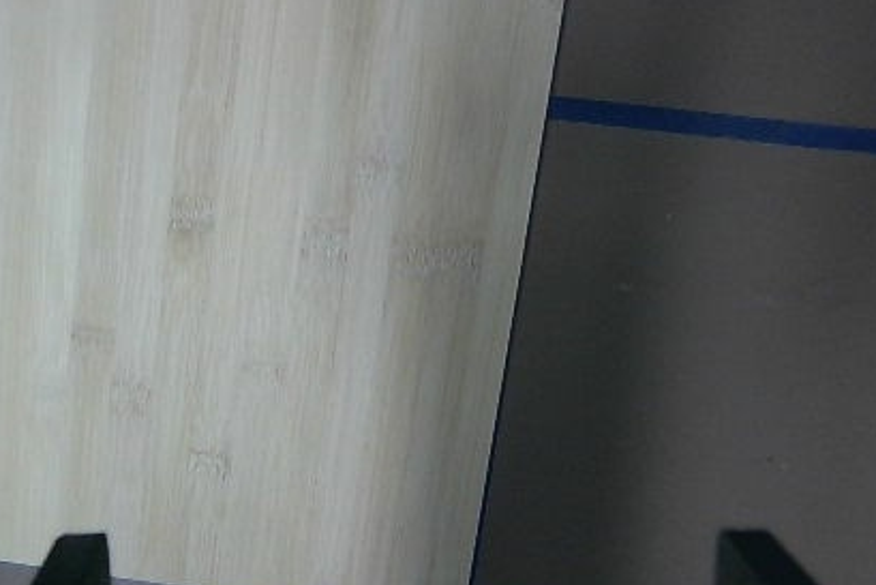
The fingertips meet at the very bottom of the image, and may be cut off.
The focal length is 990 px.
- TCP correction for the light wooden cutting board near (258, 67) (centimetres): left 4.3, up 8.4
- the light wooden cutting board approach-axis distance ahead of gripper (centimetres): 26.1
